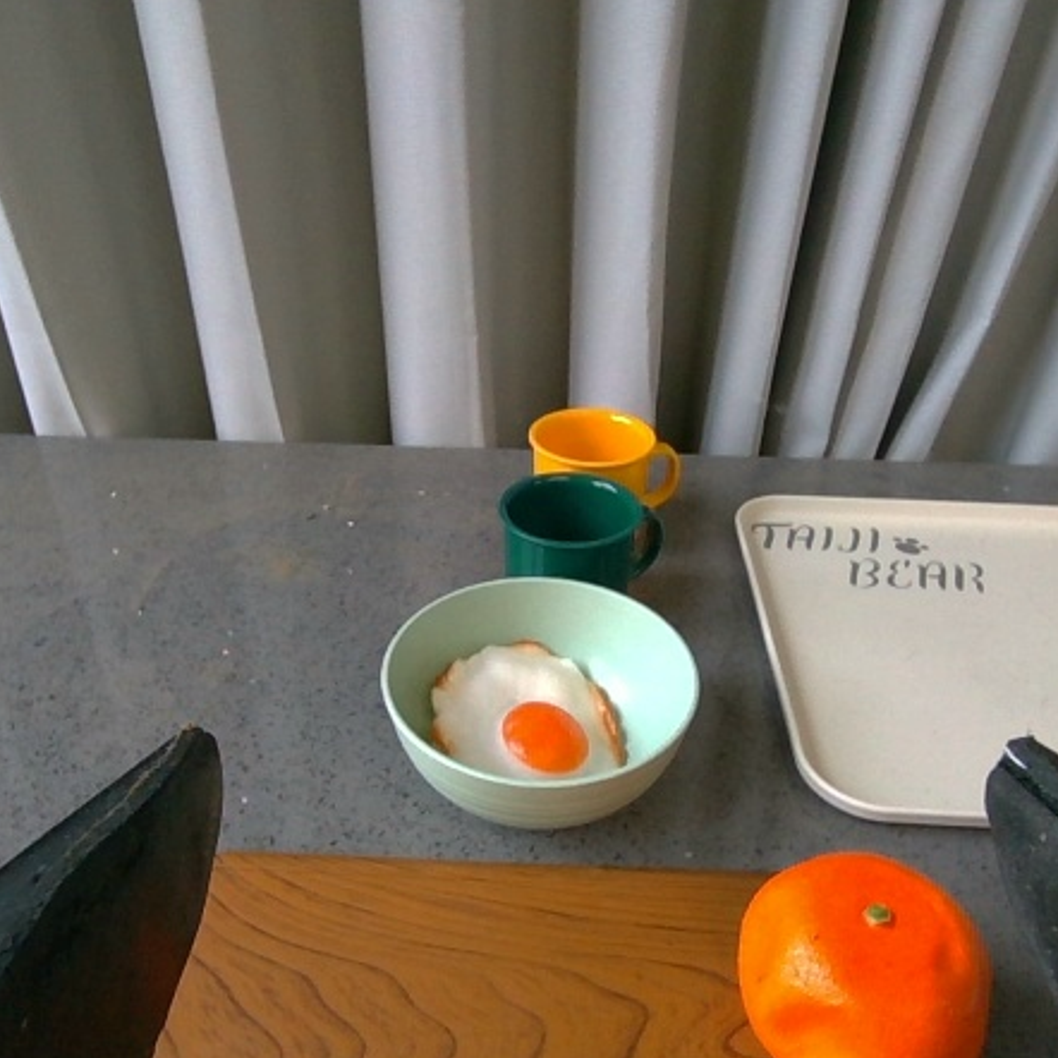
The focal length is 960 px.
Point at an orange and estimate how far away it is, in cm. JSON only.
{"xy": [865, 982], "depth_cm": 26.2}
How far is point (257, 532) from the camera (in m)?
0.586
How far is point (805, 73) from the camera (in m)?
0.523
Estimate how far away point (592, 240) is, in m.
0.601
